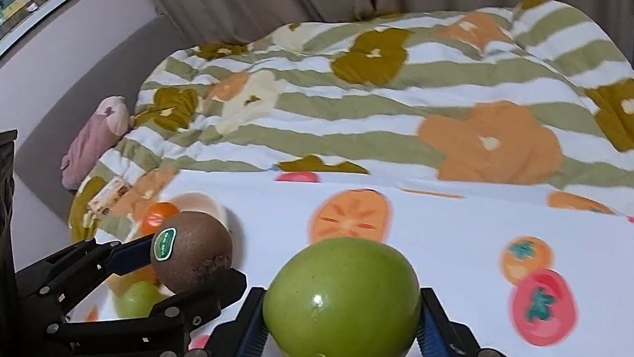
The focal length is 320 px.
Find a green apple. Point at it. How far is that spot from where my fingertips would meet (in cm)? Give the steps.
Where the fingertips would meet: pixel (341, 302), depth ≈ 12.9 cm
Green apple: pixel (342, 308), depth ≈ 8.8 cm
Ahead = object depth - fingertip depth = 8.8 - 12.9 = -4.1 cm
Right of the fingertips ≈ 0.0 cm
Down from the fingertips ≈ -1.0 cm
Straight-line distance = √(ahead² + right² + down²) = √((-4.1)² + 0.0² + (-1.0)²) = 4.2 cm
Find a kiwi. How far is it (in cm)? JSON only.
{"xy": [193, 245], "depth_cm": 14.8}
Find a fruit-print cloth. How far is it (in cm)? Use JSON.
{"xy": [597, 289], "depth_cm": 18.8}
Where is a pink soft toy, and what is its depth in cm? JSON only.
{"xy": [107, 126], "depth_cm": 89.0}
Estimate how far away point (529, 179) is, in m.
0.463
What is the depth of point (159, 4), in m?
1.218
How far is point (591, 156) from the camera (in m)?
0.429
